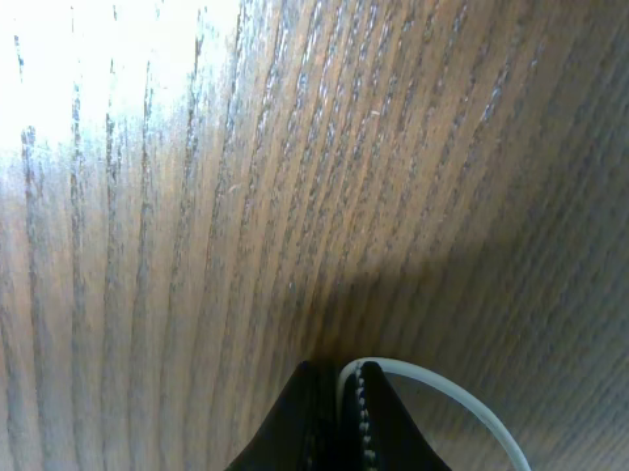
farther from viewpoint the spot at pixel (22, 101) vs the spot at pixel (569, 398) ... the spot at pixel (569, 398)
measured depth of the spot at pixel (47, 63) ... 6.7 centimeters
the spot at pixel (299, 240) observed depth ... 8.1 centimeters
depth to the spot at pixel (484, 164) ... 7.3 centimeters
